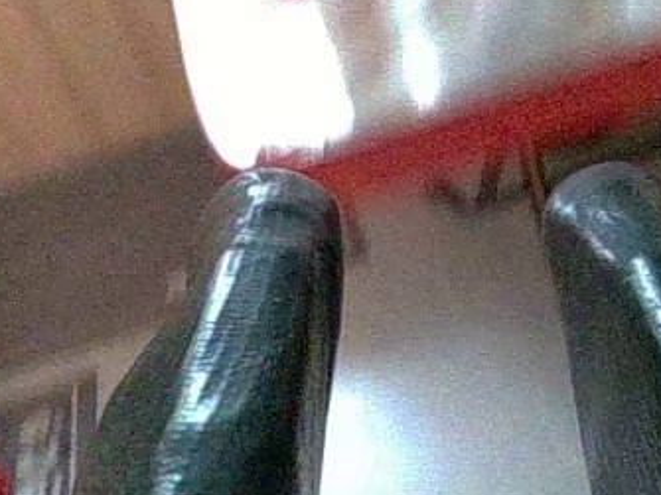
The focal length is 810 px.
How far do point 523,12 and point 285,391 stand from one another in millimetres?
156

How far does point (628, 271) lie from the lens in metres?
0.08

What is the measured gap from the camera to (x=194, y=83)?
20.2 cm

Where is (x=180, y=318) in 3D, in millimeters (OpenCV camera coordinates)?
(-13, 6, 73)

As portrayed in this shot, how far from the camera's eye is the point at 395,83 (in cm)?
18.2

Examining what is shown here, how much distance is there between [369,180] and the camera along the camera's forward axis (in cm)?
17.4

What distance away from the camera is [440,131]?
0.17 meters

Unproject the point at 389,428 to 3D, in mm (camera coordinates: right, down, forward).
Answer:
(70, 206, 930)

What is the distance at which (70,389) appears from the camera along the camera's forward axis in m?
1.09

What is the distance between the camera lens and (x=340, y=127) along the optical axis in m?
0.17

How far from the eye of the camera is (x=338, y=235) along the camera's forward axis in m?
0.09

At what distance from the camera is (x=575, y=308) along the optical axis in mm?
94

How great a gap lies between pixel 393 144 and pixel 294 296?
102 millimetres

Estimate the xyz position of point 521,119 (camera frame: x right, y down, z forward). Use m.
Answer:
(0.042, -0.028, 0.172)
